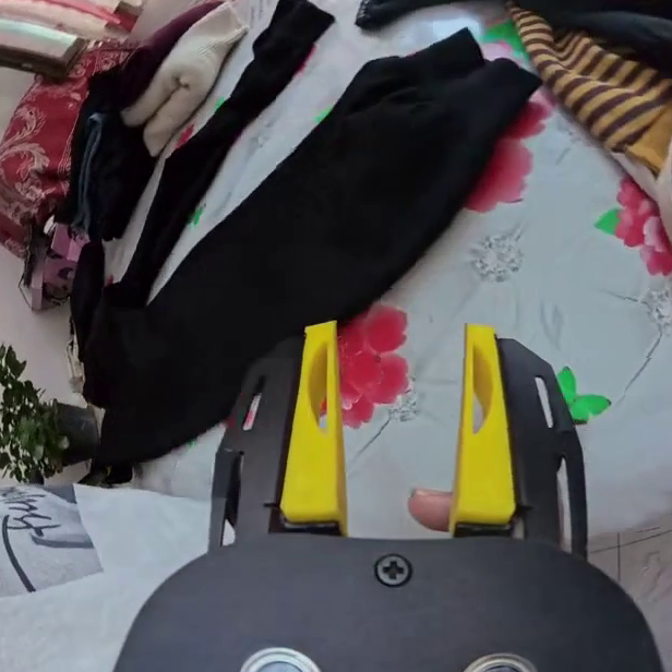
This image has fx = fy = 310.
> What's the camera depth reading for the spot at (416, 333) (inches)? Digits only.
7.7
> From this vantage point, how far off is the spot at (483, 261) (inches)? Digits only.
6.7
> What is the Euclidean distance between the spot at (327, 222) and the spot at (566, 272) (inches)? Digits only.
6.8
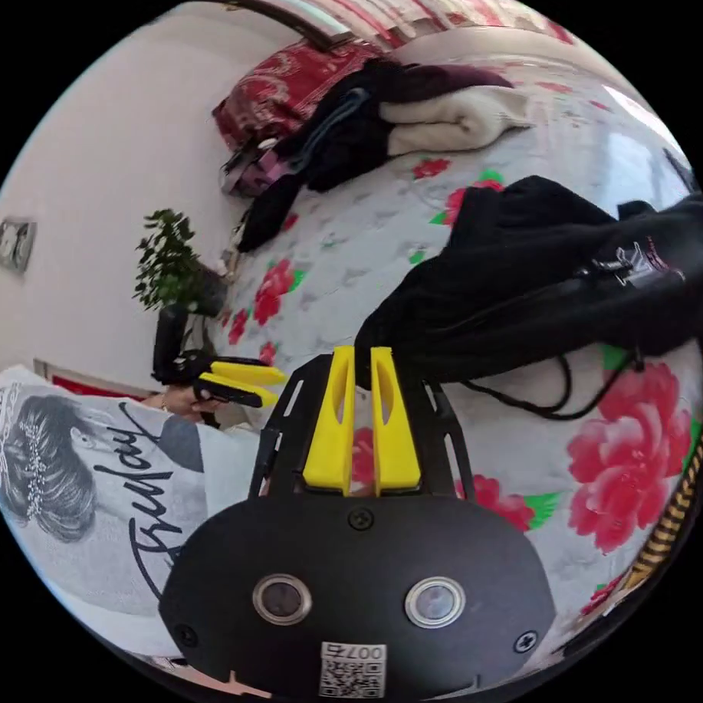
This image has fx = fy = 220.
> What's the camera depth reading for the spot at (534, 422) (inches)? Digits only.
5.9
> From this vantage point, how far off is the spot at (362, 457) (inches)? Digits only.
10.1
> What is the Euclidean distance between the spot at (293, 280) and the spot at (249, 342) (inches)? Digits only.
8.0
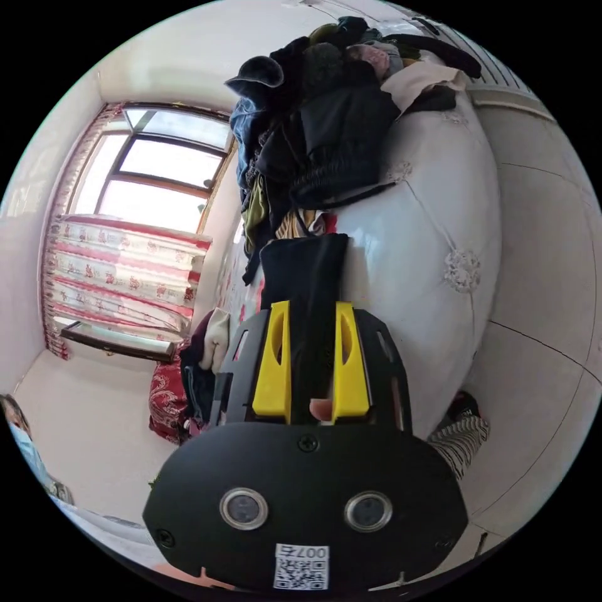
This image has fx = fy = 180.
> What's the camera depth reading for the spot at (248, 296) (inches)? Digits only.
18.5
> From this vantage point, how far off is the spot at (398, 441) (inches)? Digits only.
1.6
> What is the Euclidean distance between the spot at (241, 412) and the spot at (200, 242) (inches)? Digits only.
66.4
